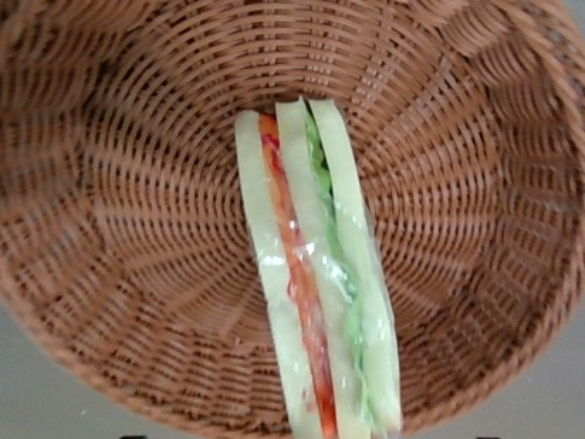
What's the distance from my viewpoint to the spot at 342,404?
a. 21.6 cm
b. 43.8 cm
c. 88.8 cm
a. 21.6 cm
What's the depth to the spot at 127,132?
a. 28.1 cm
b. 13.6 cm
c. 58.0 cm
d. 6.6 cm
a. 28.1 cm
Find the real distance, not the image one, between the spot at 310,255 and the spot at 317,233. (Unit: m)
0.009 m.
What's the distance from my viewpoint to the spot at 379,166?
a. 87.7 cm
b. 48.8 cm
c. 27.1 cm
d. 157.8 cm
c. 27.1 cm
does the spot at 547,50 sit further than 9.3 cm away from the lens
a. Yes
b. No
a. Yes
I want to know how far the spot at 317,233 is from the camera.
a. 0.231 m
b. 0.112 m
a. 0.231 m
